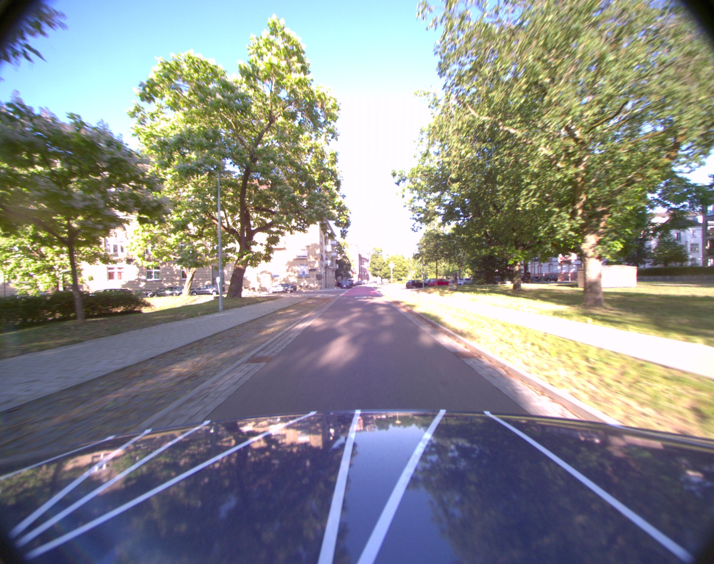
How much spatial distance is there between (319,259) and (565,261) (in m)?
57.6

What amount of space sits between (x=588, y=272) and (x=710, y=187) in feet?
141

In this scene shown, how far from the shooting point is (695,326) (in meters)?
5.97

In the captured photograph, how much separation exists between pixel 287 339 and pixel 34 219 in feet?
24.9

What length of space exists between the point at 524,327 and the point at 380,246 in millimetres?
54810

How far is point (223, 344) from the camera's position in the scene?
22.6 ft

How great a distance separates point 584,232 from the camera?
28.8 ft

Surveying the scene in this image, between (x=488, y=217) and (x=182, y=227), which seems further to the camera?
(x=488, y=217)

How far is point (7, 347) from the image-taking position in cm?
587

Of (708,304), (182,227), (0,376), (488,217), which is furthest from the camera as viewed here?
(488,217)

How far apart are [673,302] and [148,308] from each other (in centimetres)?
2284

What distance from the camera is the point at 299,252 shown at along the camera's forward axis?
143 feet

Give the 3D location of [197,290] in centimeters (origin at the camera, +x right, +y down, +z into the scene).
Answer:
(-2346, 75, 3651)

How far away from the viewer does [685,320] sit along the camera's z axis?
6.57m

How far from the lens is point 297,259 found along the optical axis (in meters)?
43.6

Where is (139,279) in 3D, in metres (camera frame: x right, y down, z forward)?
(-33.51, -0.81, 38.39)

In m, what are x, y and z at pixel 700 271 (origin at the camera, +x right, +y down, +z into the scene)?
(46.51, -1.75, 34.13)

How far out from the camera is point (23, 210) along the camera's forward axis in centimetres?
759

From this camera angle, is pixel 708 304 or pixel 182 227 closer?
pixel 708 304

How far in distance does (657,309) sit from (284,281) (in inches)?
1649

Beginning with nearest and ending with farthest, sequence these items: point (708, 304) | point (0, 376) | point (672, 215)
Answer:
point (0, 376) < point (708, 304) < point (672, 215)

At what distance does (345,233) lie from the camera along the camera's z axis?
21539 mm

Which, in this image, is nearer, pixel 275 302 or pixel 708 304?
pixel 708 304
